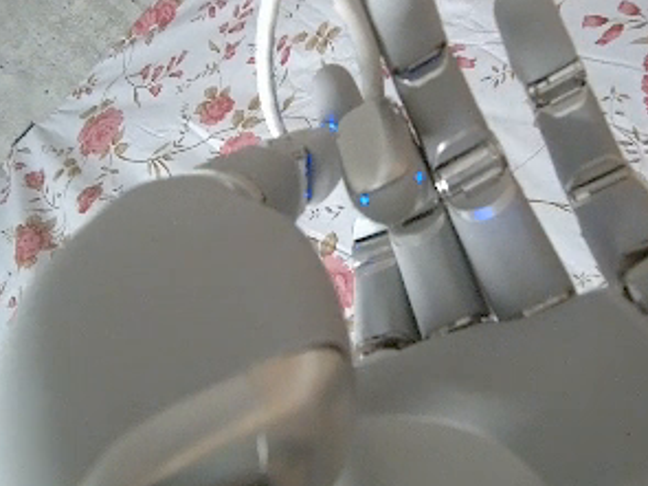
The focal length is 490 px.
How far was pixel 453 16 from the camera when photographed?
1.622 feet

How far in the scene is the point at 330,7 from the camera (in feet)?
1.925

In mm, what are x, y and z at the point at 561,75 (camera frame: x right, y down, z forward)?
(60, -39, 117)

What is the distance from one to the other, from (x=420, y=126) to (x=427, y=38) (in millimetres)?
19

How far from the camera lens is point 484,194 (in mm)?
110

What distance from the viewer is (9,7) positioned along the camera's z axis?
0.814 metres

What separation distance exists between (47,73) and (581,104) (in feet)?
3.312

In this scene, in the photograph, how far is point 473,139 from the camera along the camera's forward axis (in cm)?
11.1

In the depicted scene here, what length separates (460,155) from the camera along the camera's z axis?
111 mm

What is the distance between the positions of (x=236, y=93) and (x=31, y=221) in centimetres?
33.6

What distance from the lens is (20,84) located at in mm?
904

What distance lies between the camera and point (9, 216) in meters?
0.735

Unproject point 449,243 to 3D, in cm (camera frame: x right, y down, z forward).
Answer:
(3.1, 0.0, 11.7)

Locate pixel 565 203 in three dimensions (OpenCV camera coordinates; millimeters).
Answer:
(193, -29, 373)

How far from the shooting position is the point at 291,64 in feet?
1.924
